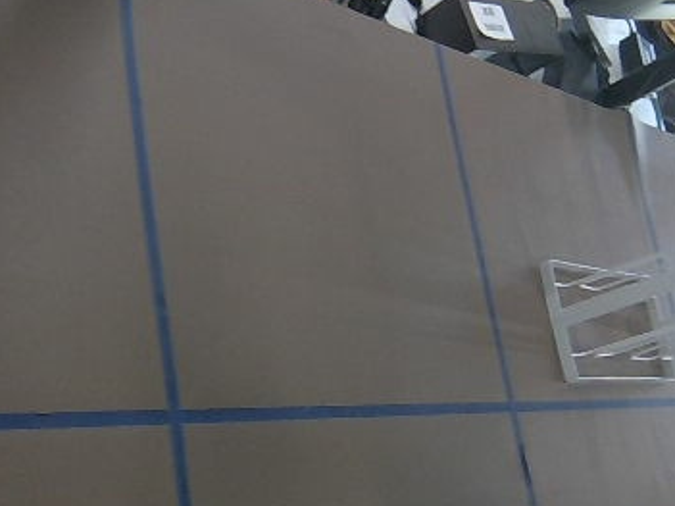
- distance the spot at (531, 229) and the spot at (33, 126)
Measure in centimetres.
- approx. 58.7cm
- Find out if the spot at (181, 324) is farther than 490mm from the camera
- yes
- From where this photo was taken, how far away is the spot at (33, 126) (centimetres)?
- approx. 58.4cm
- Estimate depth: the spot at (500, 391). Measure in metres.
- approx. 0.857m
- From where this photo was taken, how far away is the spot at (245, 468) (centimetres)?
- approx. 61.0cm
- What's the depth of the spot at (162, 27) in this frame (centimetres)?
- approx. 70.2cm
